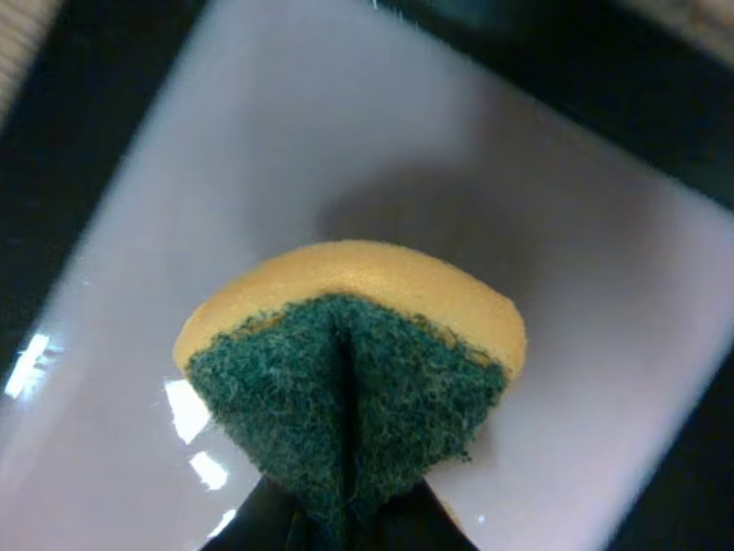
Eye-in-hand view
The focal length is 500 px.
does the surface at (97, 300) exceed 70 mm in distance from the camera
Answer yes or no.
=> Yes
Of the two, the spot located at (539, 260) and the sponge located at (355, 368), which one is farther back?
=> The spot located at (539, 260)
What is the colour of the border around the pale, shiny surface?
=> Black or very dark.
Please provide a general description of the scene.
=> A gripper at the bottom edge of the view is pinching a folded sponge with a yellow foam layer and a rough green layer. The sponge is above a pale, glossy surface with a dark border, and bright reflections are visible on the left. Small areas of a brownish surface appear at the upper corners.
please estimate depth for the surface at (334, 84)
=> 133 mm
